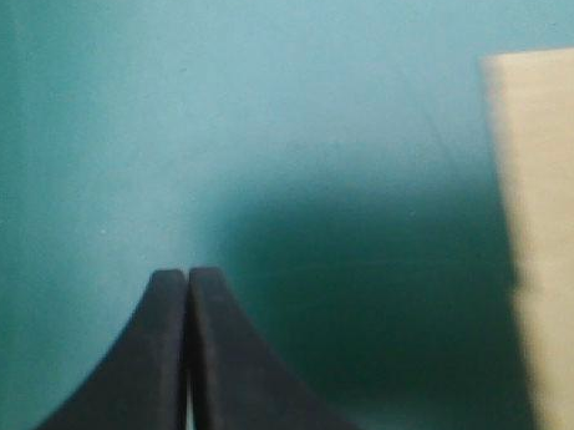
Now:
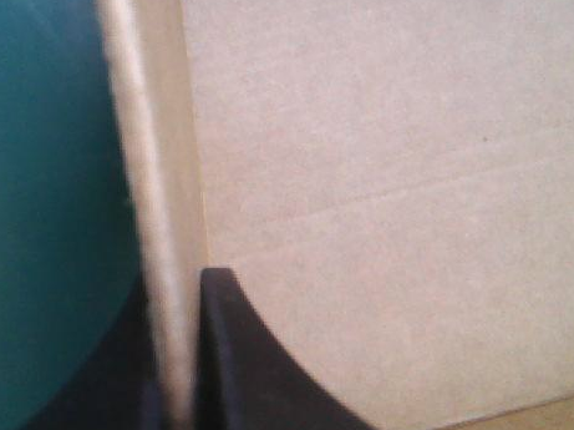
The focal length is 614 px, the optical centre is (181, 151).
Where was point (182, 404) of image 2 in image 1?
moved
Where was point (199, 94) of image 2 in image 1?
[555, 226]
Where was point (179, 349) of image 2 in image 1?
moved
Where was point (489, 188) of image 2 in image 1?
out of view
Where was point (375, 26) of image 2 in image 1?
out of view
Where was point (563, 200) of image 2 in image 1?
out of view
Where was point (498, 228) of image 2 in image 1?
out of view
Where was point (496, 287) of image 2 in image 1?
out of view
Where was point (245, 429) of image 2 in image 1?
on the gripper
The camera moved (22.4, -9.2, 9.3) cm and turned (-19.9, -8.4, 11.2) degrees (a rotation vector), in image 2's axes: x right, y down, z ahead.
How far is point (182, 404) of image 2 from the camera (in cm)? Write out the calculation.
In image 1: it moved, so can't triangulate
Depth by eye ≈ 8.7 cm
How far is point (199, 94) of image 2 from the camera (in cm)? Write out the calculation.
In image 1: (555, 226)
Lens distortion: small
With the camera's turn undone = (555, 226) rotated by (19.9, 8.4, -11.2) degrees = (698, -90)
Shift in x = 698 - 199 = 499 px
Pixels from centre = 698 - 181 = 517 px
Depth = (focal length · move right - pixels from centre · move ahead) / shift = (614 · 22.4 - 517 · 9.3) / 499 = (13753.6 - 4808.1) / 499 = 8945.5 / 499 = 17.9 cm
